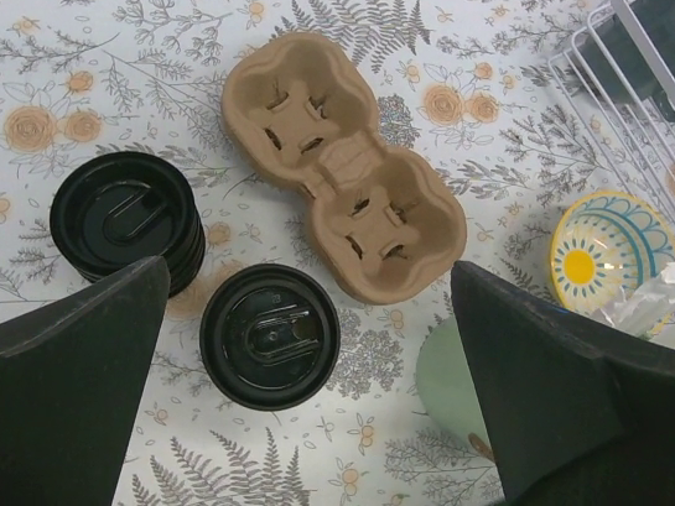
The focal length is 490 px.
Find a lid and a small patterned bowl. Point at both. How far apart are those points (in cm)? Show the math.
Lid: pixel (270, 333), depth ≈ 29.3 cm
Small patterned bowl: pixel (612, 245), depth ≈ 44.1 cm
Offset in the image plane ≈ 30.3 cm
Depth offset = 44.1 - 29.3 = 14.8 cm
Straight-line distance = √(offset in the image plane² + depth offset²) = √(30.3² + 14.8²) = 33.7 cm
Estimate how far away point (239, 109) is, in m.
0.358
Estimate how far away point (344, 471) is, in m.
0.385
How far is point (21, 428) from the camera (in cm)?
7.6
